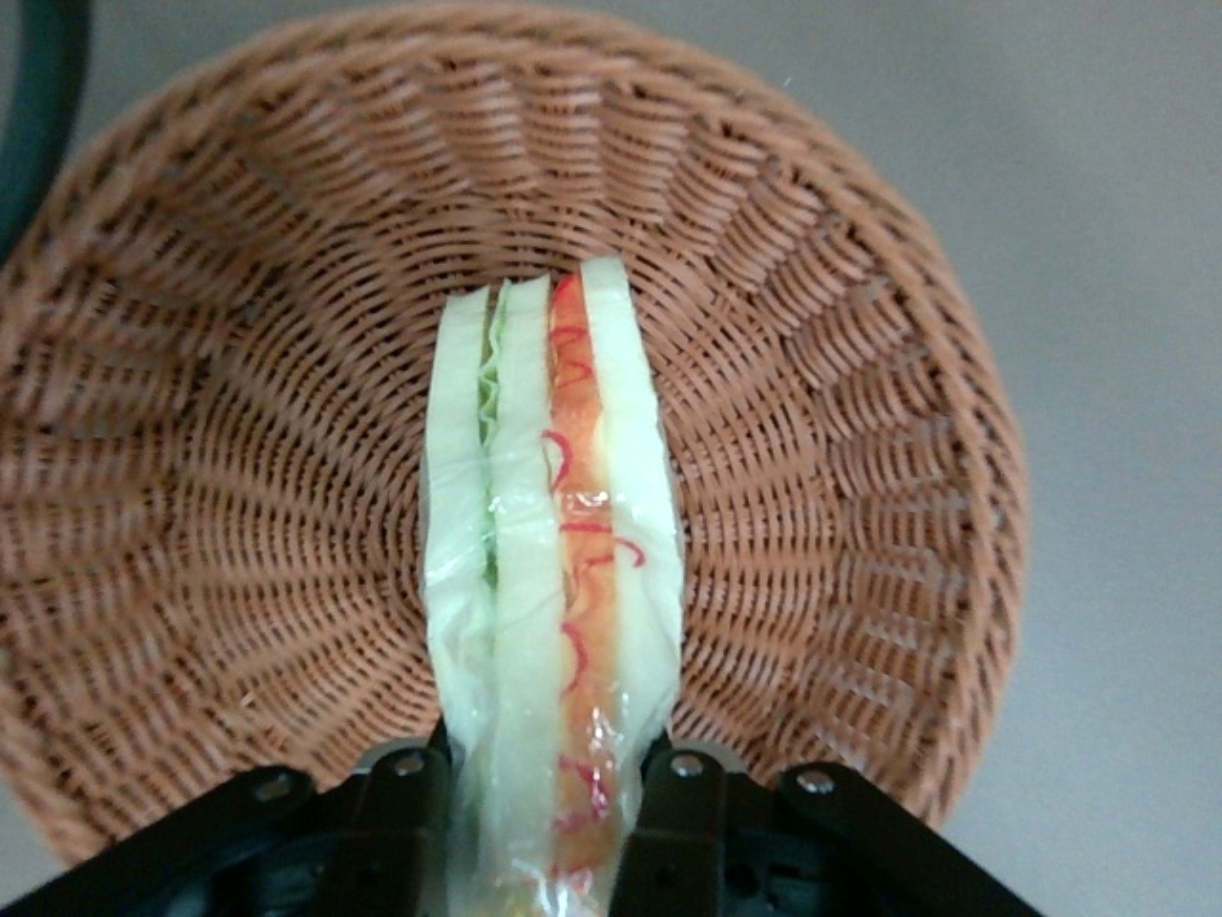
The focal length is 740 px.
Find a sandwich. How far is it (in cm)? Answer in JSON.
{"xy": [552, 612], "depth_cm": 13.3}
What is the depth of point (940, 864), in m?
0.093
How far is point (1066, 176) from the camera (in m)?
0.241
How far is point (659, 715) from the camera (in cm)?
13.1
